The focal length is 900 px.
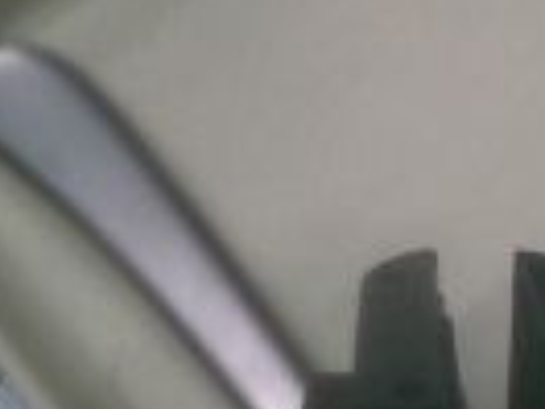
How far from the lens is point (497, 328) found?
124mm

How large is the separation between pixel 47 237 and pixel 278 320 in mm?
36

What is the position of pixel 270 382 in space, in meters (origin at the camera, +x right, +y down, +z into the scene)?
(0.000, 0.025, 0.125)

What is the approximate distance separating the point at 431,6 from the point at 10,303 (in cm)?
7.7

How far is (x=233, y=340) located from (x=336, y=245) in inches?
0.80

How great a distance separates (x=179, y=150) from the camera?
13.9cm

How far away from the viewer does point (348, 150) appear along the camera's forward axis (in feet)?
0.45

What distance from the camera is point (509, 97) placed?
0.14 m

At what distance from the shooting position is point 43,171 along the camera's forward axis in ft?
0.46

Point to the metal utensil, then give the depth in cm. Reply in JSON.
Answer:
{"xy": [138, 216], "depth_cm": 13.6}

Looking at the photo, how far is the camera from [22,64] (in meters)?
0.14

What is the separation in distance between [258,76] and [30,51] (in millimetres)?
35

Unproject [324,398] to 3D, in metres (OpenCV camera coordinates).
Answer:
(0.005, 0.018, 0.083)

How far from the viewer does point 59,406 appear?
0.12m

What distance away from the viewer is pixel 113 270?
134 mm
